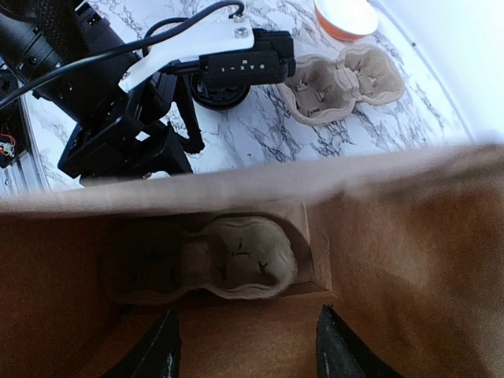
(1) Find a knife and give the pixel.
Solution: There isn't a knife in this view.
(2) Where in the image can you see any tray?
Solution: (228, 264)
